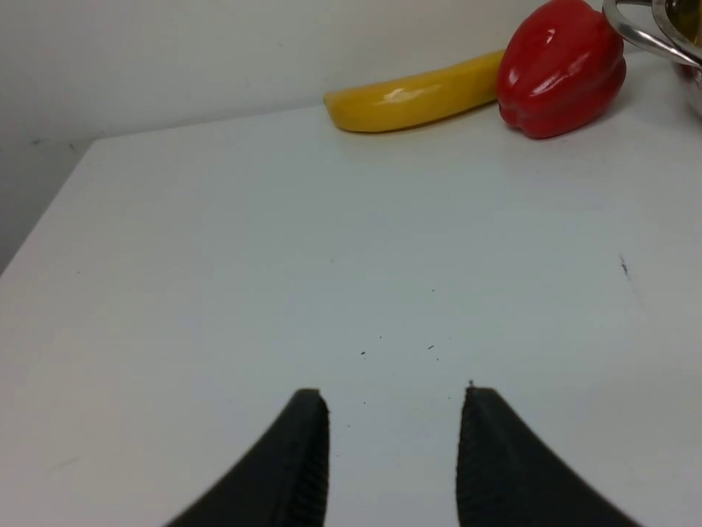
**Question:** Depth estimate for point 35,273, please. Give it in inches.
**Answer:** 16.5

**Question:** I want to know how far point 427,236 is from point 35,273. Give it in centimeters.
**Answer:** 24.3

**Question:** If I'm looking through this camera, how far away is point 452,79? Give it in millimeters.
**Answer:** 459

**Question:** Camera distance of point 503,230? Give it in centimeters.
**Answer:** 36.8

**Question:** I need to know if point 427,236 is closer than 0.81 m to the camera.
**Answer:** Yes.

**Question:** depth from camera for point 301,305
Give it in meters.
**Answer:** 0.350

